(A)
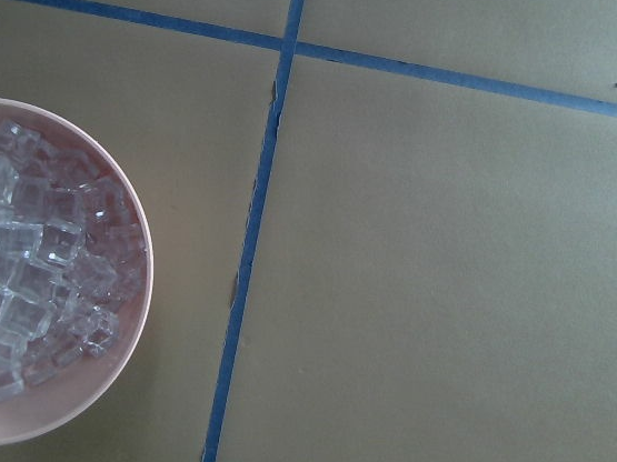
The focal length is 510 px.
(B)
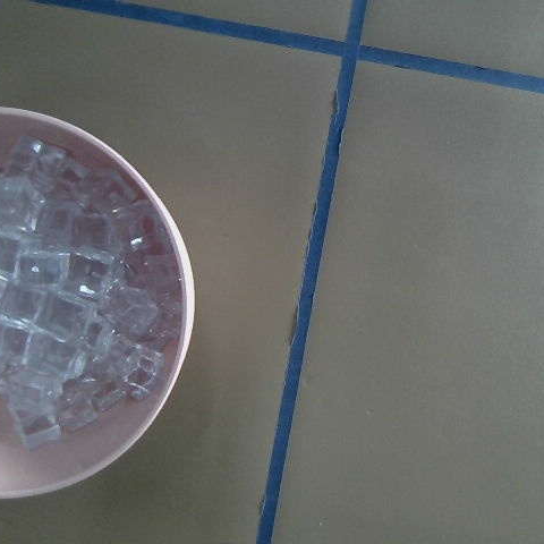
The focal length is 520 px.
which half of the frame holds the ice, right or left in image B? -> left
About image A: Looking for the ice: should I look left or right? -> left
